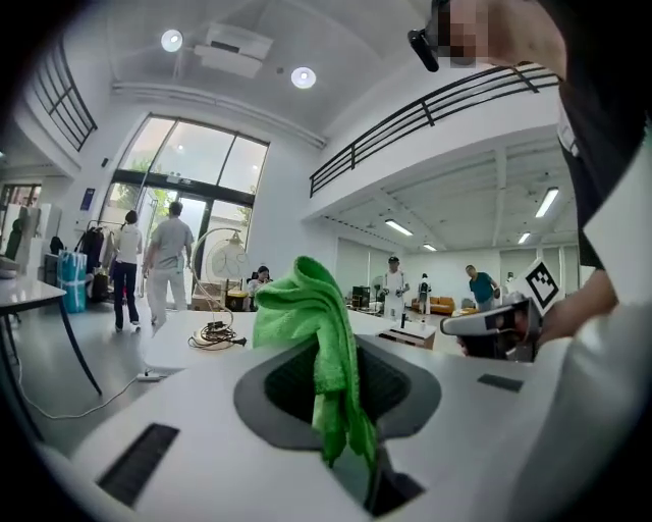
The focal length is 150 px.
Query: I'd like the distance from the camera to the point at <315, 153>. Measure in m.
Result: 4.222
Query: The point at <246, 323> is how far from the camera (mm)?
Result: 705
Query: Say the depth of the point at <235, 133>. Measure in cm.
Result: 308.0
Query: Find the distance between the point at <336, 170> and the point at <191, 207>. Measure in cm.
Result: 335.3
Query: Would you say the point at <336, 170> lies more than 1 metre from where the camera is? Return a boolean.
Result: true
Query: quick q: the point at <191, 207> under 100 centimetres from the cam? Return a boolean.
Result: false
